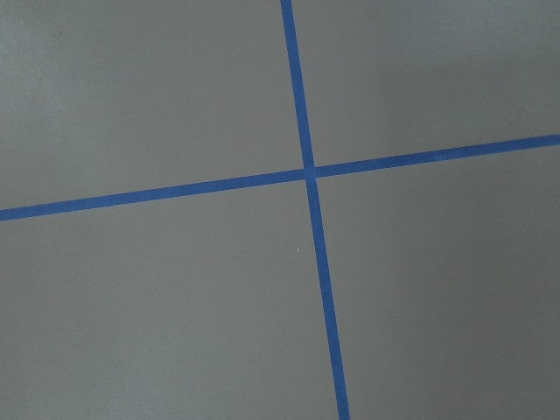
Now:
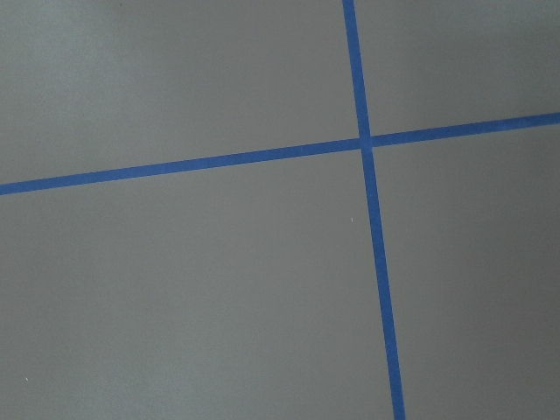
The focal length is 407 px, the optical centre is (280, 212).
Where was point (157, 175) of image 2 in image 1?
[101, 207]
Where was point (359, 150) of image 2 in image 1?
[303, 181]
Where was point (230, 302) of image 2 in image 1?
[179, 333]
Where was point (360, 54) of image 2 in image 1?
[302, 87]
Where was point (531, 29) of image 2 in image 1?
[461, 65]
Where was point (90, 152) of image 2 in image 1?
[30, 184]
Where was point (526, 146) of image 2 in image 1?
[458, 175]
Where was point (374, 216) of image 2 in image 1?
[319, 244]
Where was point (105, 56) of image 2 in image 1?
[44, 86]
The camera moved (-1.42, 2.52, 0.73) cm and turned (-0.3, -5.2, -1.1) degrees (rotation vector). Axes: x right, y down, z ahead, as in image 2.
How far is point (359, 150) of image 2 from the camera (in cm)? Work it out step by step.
In image 1: (303, 181)
Lens distortion: small
Without the rotation = (303, 181) rotated by (0.3, 5.2, 1.1) degrees = (341, 179)
Shift in y = 179 − 150 = 29 px
Pixels from centre = 179 − 212 = -33 px
Depth = (focal length × move down − pixels from centre × move ahead) ÷ shift = (407 × 2.52 − (-33) × 0.73) ÷ 29 = (1025.64 − (-24.09)) ÷ 29 = 1049.73 ÷ 29 = 36.2 cm
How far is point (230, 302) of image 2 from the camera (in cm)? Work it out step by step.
In image 1: (179, 333)
Lens distortion: small
Without the rotation = (179, 333) rotated by (0.3, 5.2, 1.1) degrees = (215, 327)
Shift in y = 327 − 302 = 25 px
Pixels from centre = 327 − 212 = 115 px
Depth = (focal length × move down − pixels from centre × move ahead) ÷ shift = (407 × 2.52 − 115 × 0.73) ÷ 25 = (1025.64 − 83.95) ÷ 25 = 941.69 ÷ 25 = 37.7 cm
